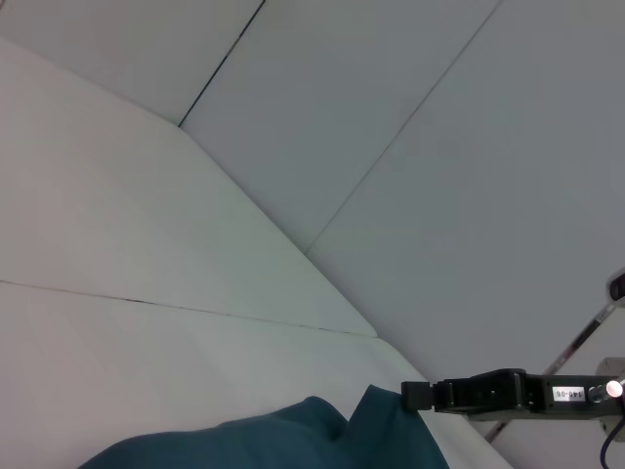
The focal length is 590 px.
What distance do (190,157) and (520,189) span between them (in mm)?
515

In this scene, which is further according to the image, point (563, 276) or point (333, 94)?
point (333, 94)

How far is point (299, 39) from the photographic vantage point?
1032mm

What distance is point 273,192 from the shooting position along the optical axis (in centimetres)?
101.1

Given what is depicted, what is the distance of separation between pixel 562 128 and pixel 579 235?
5.75 inches

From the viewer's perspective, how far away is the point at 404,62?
3.032 feet

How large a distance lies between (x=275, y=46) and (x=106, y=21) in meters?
0.285

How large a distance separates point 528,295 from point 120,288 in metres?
0.535

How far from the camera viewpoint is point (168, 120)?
3.642 feet

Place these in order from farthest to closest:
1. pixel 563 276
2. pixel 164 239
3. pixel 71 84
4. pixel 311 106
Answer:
pixel 311 106 > pixel 71 84 > pixel 563 276 > pixel 164 239

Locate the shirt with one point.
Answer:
[292,440]

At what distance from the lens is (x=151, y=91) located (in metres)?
1.046

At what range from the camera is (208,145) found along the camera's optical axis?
110.0 centimetres

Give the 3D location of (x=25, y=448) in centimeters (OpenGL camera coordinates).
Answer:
(-12.7, -9.6, -27.3)

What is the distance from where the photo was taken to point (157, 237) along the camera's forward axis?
0.597 m

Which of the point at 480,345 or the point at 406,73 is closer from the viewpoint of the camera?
the point at 480,345

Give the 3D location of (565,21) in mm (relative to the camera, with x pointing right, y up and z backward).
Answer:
(350, 294, -811)

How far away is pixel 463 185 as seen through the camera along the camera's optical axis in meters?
0.846
